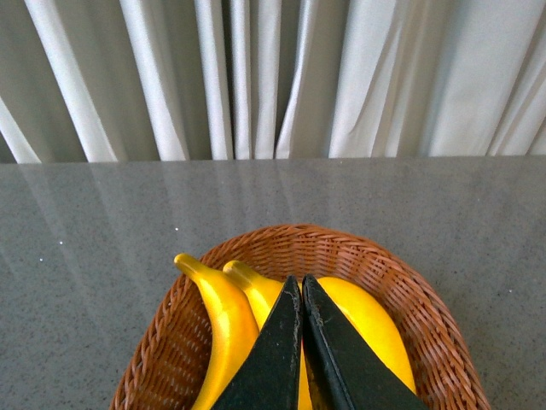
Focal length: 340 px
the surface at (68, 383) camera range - 12 inches
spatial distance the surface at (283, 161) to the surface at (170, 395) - 17 inches
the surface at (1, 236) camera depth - 18 inches
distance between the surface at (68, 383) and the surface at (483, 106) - 26 inches
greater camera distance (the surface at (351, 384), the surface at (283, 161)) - The surface at (283, 161)
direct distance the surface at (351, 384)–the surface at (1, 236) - 22 inches
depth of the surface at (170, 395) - 10 inches
